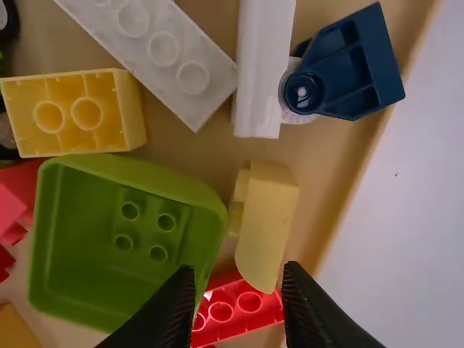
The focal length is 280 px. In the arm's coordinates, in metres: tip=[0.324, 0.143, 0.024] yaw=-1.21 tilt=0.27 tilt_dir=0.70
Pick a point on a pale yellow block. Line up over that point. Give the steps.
Pale yellow block: pixel (267, 217)
Going straight down, the gripper lands at: (244, 252)
Offset right in the image ≈ 0.009 m
Offset up in the image ≈ 0.016 m
Image right, in the arm's axes = (cos(yaw), sin(yaw)) = (cos(-1.21), sin(-1.21)) = (0.353, -0.936)
Image up, in the arm's axes = (-sin(yaw), cos(yaw)) = (0.936, 0.353)
Move = offset right × image right + offset up × image up = 0.009 × (0.353, -0.936) + 0.016 × (0.936, 0.353) = (0.018, -0.003) m
Target = tip + move = (0.324, 0.143) + (0.018, -0.003) = (0.342, 0.140) m
Length of the move = √(0.018² + (-0.003)²) = 0.018 m
Lined up before moving (within 0.02 m)? 0.018 < 0.02, so yes
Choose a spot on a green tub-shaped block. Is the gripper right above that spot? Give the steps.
Green tub-shaped block: pixel (109, 239)
Going straight down, the gripper lands at: (244, 252)
Offset right in the image ≈ -0.062 m
Offset up in the image ≈ -0.001 m
Image right, in the arm's axes = (cos(yaw), sin(yaw)) = (cos(-1.21), sin(-1.21)) = (0.353, -0.936)
Image up, in the arm's axes = (-sin(yaw), cos(yaw)) = (0.936, 0.353)
Move = offset right × image right + offset up × image up = -0.062 × (0.353, -0.936) + (-0.001) × (0.936, 0.353) = (-0.023, 0.058) m
Target = tip + move = (0.324, 0.143) + (-0.023, 0.058) = (0.301, 0.201) m
Length of the move = √((-0.023)² + 0.058²) = 0.062 m
Lined up (within 0.02 m)? 0.062 ≥ 0.02, so no
